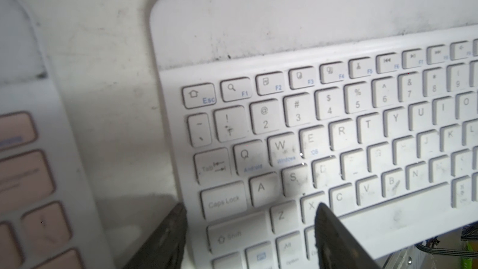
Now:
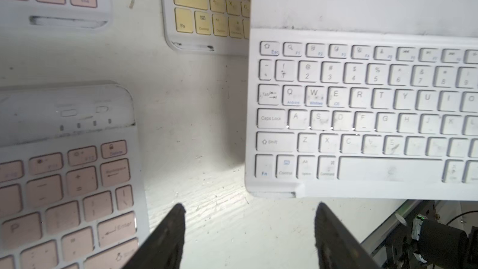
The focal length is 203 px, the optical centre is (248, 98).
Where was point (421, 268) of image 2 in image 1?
hidden
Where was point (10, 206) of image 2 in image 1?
out of view
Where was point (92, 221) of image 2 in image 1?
out of view
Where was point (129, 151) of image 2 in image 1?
[45, 136]
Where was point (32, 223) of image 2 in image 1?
out of view
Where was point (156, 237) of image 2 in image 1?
on the gripper
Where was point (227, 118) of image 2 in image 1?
hidden
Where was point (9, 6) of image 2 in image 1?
out of view
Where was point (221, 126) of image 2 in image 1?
hidden
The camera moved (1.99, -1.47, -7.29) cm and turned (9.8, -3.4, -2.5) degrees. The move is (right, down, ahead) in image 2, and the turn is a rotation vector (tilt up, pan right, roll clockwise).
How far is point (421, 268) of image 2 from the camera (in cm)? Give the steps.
Same point in image 1: hidden, so can't triangulate
Depth ≈ 35.7 cm
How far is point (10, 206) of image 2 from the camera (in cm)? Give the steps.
Same point in image 1: out of view, so can't triangulate
Depth ≈ 10.5 cm
